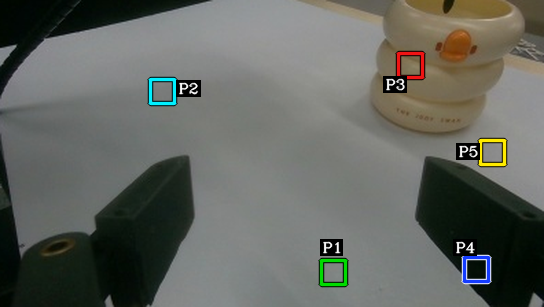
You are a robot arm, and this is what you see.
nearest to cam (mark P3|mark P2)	mark P3
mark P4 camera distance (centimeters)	8
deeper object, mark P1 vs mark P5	mark P5
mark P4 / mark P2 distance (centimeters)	34
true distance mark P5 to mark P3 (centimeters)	10
